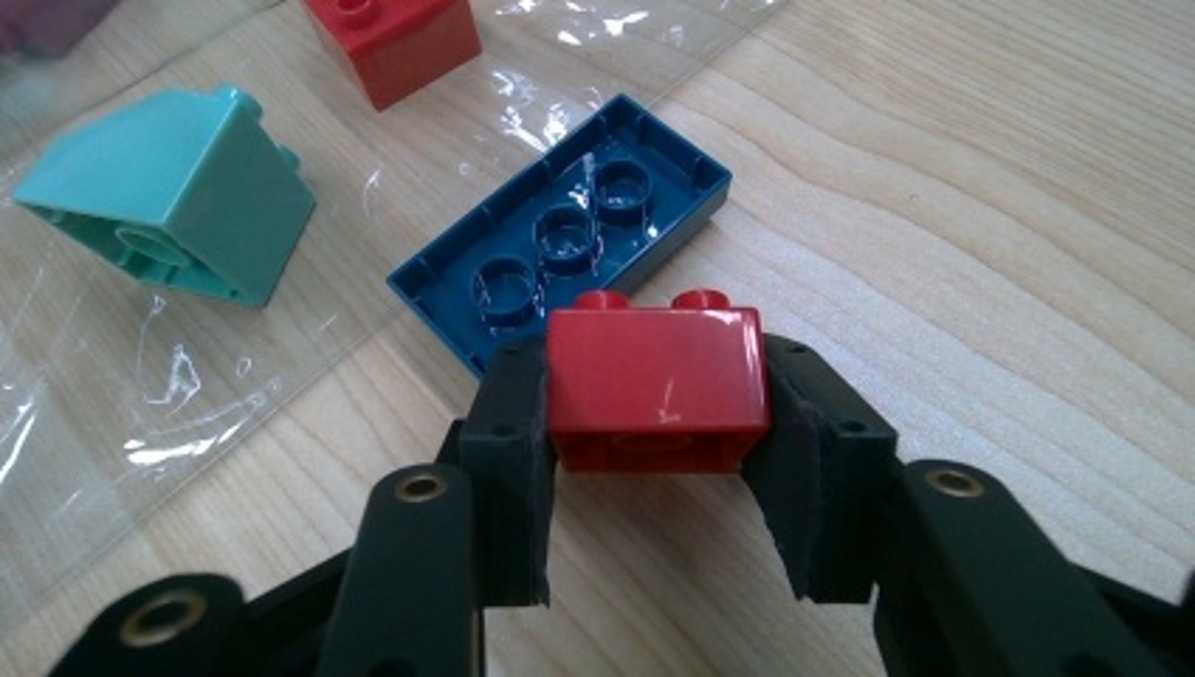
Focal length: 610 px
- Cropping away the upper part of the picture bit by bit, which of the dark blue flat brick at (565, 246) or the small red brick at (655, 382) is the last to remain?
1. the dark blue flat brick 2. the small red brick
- 2
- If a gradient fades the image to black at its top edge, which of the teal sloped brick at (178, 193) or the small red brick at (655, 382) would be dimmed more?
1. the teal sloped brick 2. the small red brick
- 1
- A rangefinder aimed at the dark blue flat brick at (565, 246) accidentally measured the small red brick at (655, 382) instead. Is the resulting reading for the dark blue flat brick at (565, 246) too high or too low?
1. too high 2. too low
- 2
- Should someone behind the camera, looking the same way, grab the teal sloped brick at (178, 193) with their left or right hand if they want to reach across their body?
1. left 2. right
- 2
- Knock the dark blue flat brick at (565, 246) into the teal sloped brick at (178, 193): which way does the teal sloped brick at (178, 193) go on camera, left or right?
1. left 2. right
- 1
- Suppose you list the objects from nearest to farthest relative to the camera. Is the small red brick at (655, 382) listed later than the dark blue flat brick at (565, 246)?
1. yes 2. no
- 2
